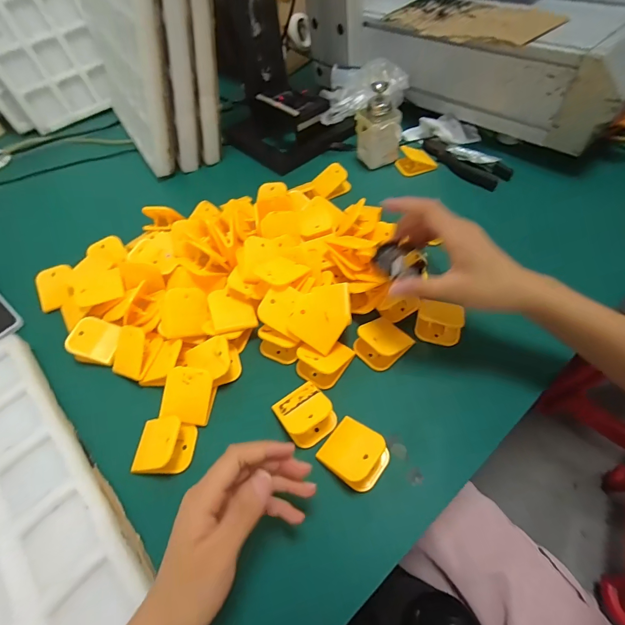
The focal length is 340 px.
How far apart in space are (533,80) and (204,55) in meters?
0.473

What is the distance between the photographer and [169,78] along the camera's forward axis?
0.522 meters

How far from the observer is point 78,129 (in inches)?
30.09

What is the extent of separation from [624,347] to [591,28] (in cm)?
44.3

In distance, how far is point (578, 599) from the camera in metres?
0.372

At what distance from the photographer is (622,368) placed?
28.6 cm

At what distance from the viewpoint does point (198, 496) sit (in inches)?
9.13

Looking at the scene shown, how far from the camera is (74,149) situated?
27.73 inches

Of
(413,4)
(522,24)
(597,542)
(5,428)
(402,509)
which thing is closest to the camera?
(402,509)

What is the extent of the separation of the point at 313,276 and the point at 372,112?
301 mm

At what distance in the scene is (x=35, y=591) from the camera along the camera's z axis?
0.876 ft

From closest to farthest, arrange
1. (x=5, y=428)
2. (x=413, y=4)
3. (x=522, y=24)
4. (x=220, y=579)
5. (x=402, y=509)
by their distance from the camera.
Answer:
1. (x=220, y=579)
2. (x=402, y=509)
3. (x=5, y=428)
4. (x=522, y=24)
5. (x=413, y=4)

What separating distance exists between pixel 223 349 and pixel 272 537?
0.179m

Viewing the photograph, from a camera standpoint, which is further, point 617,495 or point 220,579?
point 617,495

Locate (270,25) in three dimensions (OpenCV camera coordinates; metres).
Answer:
(-0.070, -0.472, 0.568)

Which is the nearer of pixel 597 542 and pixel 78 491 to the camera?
pixel 78 491

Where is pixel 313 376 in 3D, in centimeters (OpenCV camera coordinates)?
(0.1, 6.9, 36.9)

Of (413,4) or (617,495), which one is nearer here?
(413,4)

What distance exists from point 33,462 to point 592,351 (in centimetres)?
51.4

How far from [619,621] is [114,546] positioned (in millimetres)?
1046

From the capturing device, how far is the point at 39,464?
0.323m

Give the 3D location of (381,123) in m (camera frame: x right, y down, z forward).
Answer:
(0.104, -0.283, 0.517)

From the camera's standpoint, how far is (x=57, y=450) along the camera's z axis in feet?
1.061
